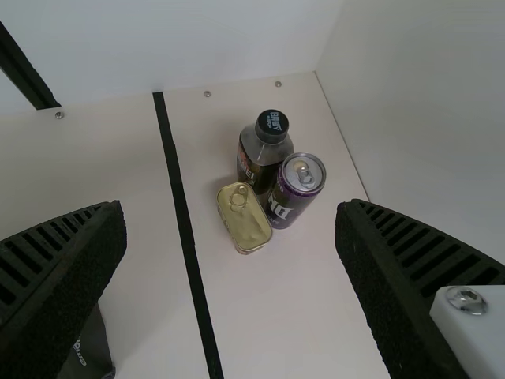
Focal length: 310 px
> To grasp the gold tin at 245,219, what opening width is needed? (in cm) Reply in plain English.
A gripper closing on the gold tin at 245,219 needs an opening of about 5.9 centimetres.
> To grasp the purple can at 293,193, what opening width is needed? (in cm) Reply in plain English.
A gripper closing on the purple can at 293,193 needs an opening of about 5.4 centimetres.
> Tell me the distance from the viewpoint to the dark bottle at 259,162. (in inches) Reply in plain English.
The distance between the lens and the dark bottle at 259,162 is 15.9 inches.
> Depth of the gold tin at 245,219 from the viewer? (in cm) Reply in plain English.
From where the picture was taken, the gold tin at 245,219 is about 44.7 centimetres away.
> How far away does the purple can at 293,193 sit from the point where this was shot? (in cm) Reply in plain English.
The camera is separated from the purple can at 293,193 by 36.7 centimetres.
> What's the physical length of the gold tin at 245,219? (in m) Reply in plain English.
At its longest, the gold tin at 245,219 measures roughly 0.103 metres.
